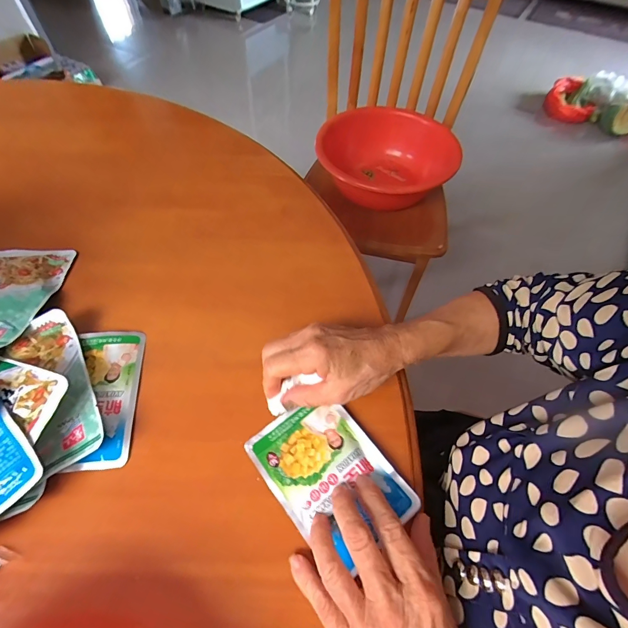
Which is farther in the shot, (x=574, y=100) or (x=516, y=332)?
(x=574, y=100)

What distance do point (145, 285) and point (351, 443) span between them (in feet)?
0.916

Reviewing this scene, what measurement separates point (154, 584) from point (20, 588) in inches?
3.66

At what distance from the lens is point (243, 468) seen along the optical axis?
288 millimetres

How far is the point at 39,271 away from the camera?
0.378 meters

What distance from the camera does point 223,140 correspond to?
1.724 feet

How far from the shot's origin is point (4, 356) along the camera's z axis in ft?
1.009

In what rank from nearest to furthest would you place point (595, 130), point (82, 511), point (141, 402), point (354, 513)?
point (354, 513) < point (82, 511) < point (141, 402) < point (595, 130)

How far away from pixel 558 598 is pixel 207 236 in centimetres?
43.4

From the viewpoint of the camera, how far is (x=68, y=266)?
39.6 cm

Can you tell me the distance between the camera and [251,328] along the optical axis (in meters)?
0.364

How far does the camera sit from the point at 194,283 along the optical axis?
39.0 cm

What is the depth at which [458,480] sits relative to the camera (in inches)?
11.05

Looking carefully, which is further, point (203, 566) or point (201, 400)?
point (201, 400)

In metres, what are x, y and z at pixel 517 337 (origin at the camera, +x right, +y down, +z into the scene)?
(0.201, 0.024, 0.338)

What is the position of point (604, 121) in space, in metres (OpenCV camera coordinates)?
(1.685, -1.118, 1.986)

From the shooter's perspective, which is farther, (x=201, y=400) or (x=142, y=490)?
(x=201, y=400)

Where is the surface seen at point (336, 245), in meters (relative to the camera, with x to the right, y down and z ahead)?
(0.028, -0.085, 0.425)

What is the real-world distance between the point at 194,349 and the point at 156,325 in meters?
0.052

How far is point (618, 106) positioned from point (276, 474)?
8.950 feet

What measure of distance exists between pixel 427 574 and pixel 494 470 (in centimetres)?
8.6

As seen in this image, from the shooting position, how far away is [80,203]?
0.438 m

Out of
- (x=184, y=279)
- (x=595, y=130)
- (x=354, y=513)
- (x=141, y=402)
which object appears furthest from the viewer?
(x=595, y=130)
